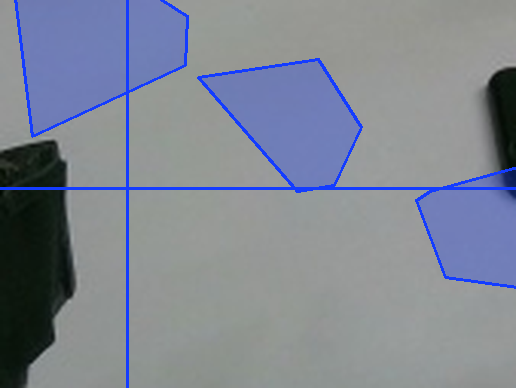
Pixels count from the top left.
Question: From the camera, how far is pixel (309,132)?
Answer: approximately 10.5 in

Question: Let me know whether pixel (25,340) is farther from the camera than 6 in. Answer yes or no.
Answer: no

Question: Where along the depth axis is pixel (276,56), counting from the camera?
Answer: approximately 12.2 in

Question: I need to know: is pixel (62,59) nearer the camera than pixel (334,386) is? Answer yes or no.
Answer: no

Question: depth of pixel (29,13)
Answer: approximately 14.0 in

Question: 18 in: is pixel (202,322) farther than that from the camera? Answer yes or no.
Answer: no

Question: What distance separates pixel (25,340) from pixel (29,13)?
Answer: approximately 12.1 in

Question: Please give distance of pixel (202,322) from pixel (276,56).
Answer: approximately 5.8 in

